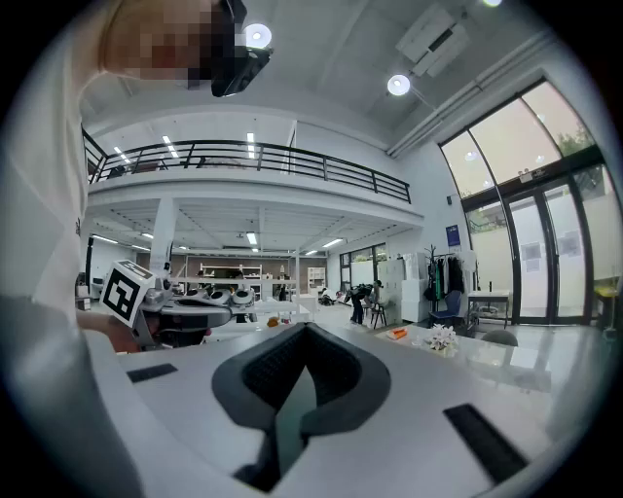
A string stretched from pixel (x=388, y=203) to pixel (x=344, y=209) would measure 1.16m.
The picture puts pixel (x=339, y=316) at a depth of 4.77m.
The camera is separated from pixel (x=198, y=216) by 3.01m.
The 3D distance between pixel (x=198, y=216) and pixel (x=339, y=316) comes to 5.14m.
In this image, the depth of pixel (x=408, y=132) is roughly 3.05m.
Of pixel (x=388, y=203) and pixel (x=259, y=190), the one sitting further away is pixel (x=388, y=203).
